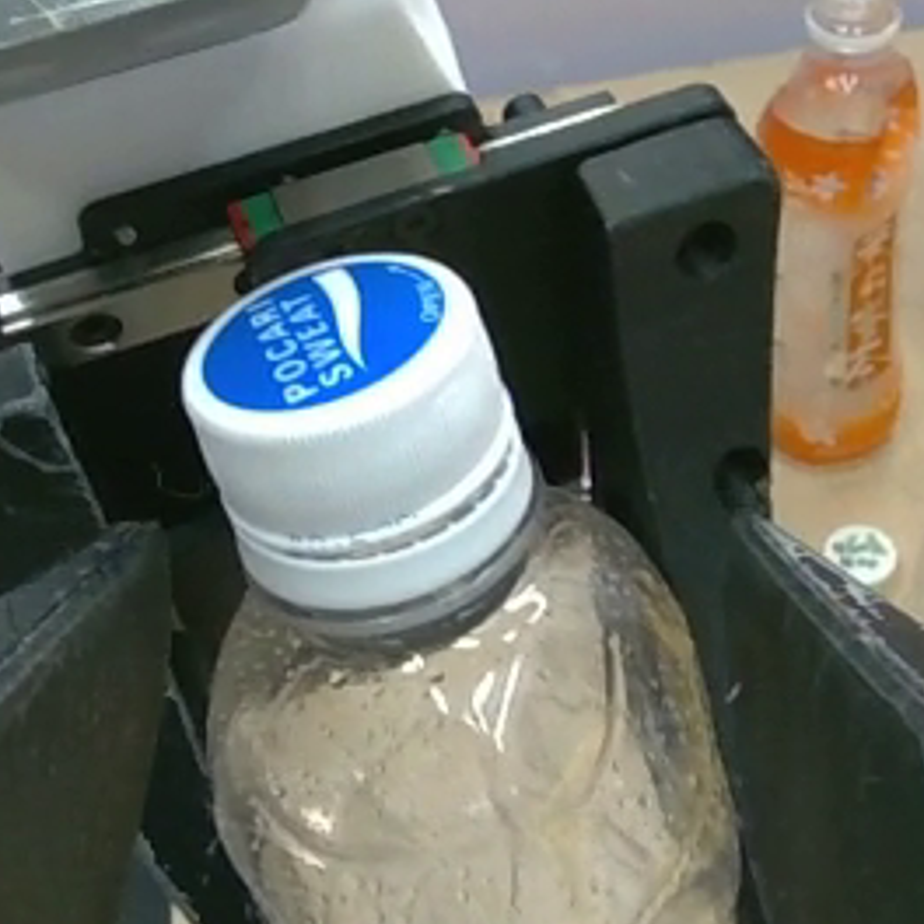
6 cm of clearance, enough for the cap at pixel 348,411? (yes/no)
Yes.
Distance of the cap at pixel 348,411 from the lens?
11.9 cm.
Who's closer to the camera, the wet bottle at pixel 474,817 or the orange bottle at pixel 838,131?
The wet bottle.
